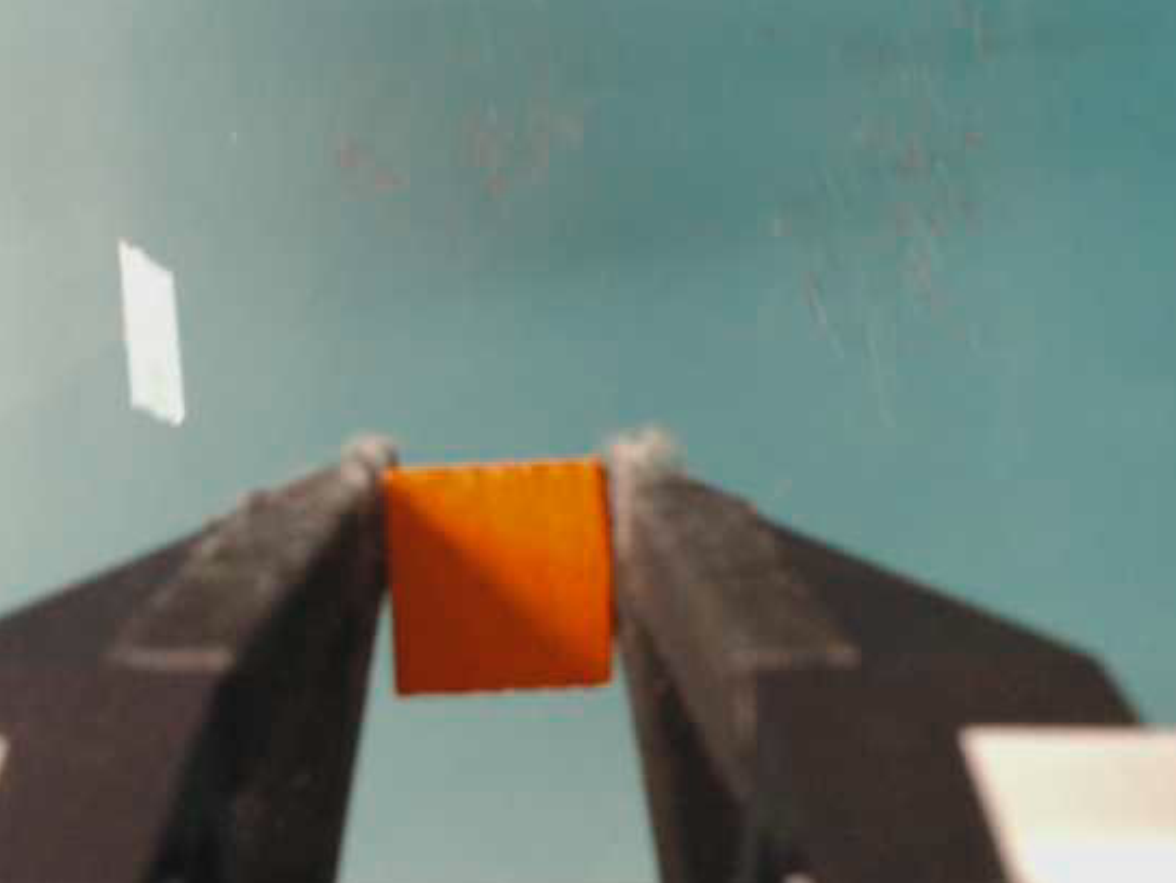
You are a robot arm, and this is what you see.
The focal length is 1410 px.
Quick check: the block wider than 1.1cm?
Answer: yes
